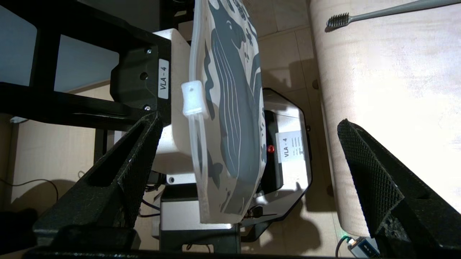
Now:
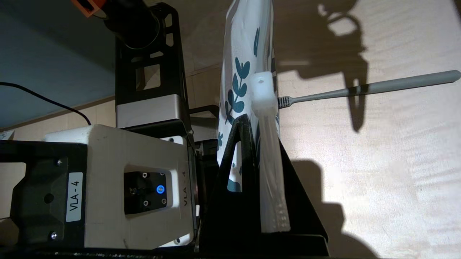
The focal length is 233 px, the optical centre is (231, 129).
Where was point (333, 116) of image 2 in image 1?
[391, 30]
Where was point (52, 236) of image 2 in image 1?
[146, 108]
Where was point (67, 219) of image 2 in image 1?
[159, 95]
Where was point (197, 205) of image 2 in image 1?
hidden
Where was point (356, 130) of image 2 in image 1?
[414, 42]
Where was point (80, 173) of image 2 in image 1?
[167, 61]
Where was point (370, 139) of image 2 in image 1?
[428, 48]
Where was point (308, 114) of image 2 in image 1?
[365, 31]
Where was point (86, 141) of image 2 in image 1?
[170, 38]
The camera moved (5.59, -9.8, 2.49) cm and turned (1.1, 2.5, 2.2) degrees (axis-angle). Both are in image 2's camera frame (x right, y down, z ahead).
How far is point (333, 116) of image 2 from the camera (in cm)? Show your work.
Same point in image 1: (391, 30)
Lens distortion: small
Without the rotation = (391, 30) rotated by (-1.1, -2.5, -2.2) degrees = (372, 32)
Disparity in y = 32 - 116 = -84 px
Pixels from centre = 32 - 129 = -97 px
Depth = (focal length * move down - pixels from centre * move ahead) / disparity = (233 * (-9.8) - (-97) * 2.49) / (-84) = (-2283.4 - (-241.53)) / (-84) = -2041.87 / (-84) = 24.3 cm
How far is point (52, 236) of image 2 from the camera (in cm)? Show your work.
Same point in image 1: (146, 108)
Lens distortion: small
Without the rotation = (146, 108) rotated by (-1.1, -2.5, -2.2) degrees = (134, 116)
Disparity in y = 116 - 236 = -120 px
Pixels from centre = 116 - 129 = -13 px
Depth = (focal length * move down - pixels from centre * move ahead) / disparity = (233 * (-9.8) - (-13) * 2.49) / (-120) = (-2283.4 - (-32.37)) / (-120) = -2251.03 / (-120) = 18.8 cm
